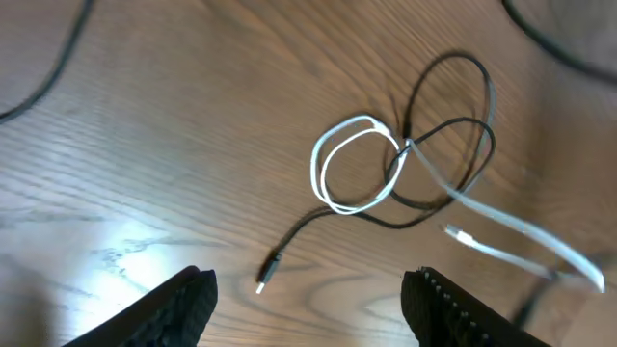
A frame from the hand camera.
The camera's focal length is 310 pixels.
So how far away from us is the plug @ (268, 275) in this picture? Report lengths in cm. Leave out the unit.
33.2

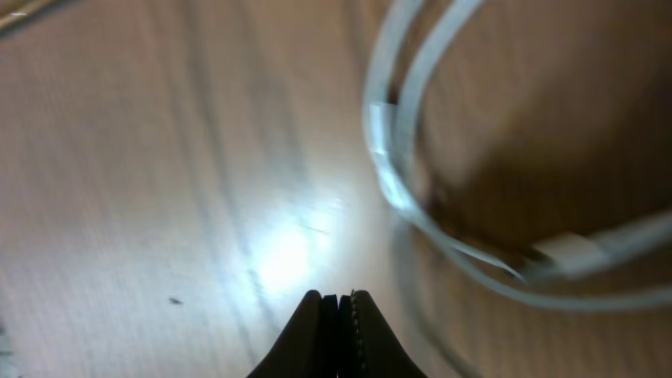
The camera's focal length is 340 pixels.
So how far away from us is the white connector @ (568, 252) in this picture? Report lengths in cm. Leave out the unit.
11.1

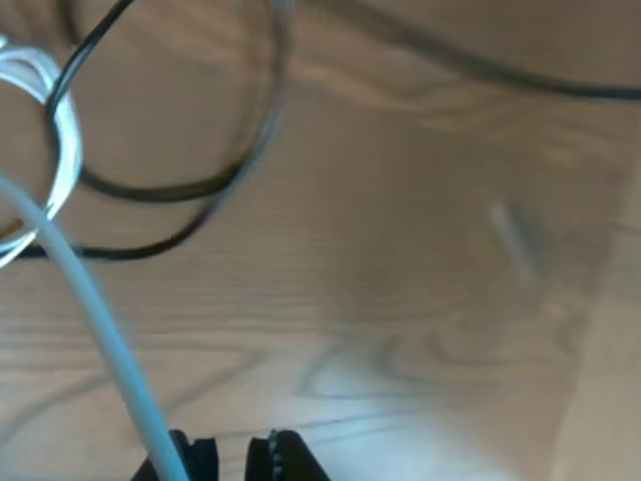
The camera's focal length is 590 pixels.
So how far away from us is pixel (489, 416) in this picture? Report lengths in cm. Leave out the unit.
71.9

